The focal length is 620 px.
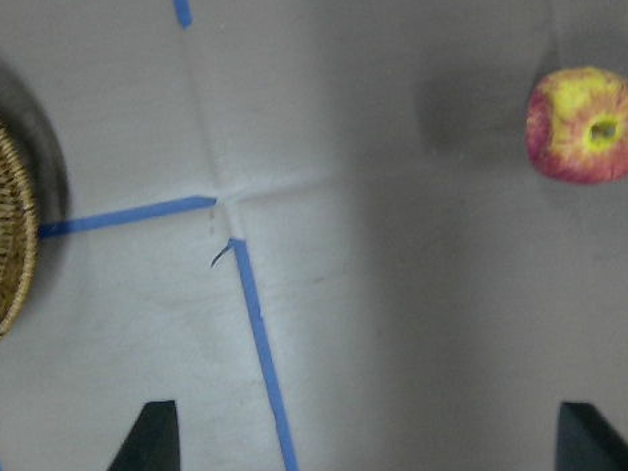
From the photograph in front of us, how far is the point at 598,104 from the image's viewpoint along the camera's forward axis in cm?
34.3

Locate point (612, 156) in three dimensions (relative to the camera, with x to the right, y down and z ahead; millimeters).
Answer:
(169, -45, 352)

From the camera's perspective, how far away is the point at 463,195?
42.6cm

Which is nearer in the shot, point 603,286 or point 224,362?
point 603,286

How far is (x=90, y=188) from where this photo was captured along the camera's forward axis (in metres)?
0.44

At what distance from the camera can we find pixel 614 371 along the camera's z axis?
44.9cm

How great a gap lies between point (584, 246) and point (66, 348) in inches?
15.11

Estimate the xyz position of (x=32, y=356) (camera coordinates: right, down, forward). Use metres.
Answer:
(-0.214, 0.092, 0.476)

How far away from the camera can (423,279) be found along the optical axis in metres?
0.44

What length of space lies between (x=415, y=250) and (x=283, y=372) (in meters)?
0.13

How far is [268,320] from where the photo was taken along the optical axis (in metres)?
0.46

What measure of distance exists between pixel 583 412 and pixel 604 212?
0.33 metres

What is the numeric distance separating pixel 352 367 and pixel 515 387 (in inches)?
4.67

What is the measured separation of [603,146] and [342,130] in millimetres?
162

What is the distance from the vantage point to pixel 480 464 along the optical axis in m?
0.47

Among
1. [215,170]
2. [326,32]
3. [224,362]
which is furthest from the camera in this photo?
[224,362]

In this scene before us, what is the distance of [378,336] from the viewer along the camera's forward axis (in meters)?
0.45

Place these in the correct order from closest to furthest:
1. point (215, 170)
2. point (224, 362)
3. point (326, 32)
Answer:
1. point (326, 32)
2. point (215, 170)
3. point (224, 362)

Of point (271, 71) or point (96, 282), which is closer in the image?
point (271, 71)

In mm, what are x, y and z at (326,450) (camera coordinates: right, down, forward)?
(9, 163, 479)

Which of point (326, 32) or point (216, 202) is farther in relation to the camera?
point (216, 202)

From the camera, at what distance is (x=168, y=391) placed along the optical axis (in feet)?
1.56

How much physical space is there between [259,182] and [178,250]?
7.8 cm
